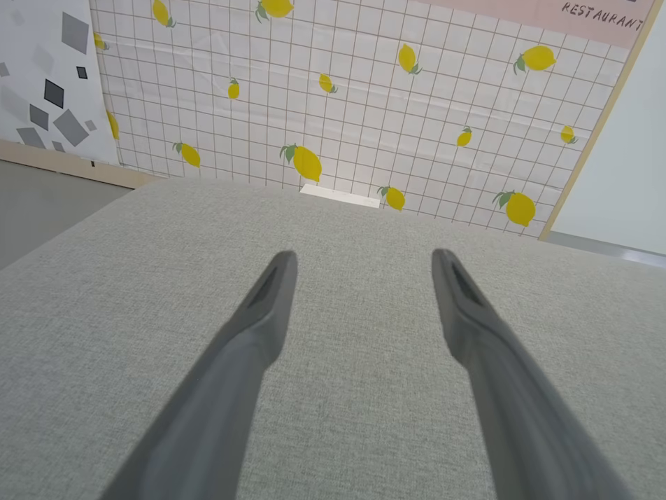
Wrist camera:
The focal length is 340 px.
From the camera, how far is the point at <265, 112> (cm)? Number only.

84.7

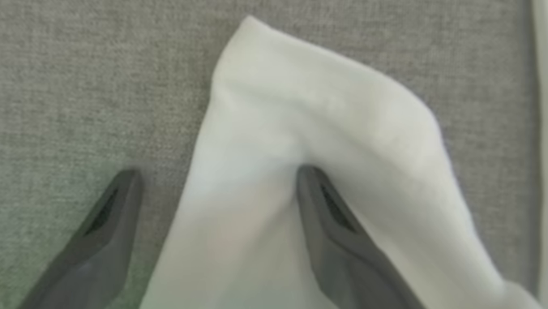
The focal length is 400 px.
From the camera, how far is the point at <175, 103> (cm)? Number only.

11.3

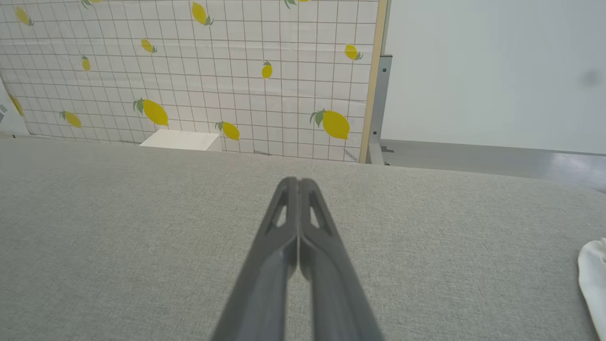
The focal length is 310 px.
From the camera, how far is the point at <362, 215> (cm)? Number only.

33.5

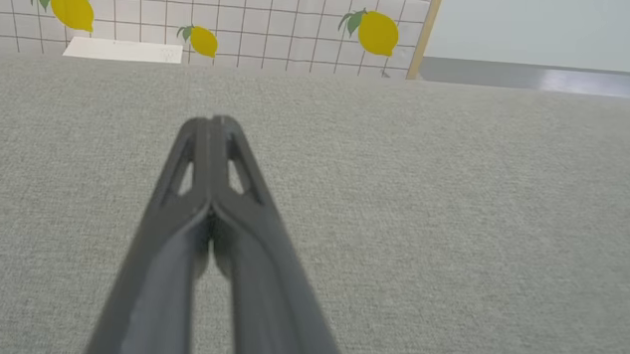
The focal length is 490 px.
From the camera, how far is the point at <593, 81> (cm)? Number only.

129.5

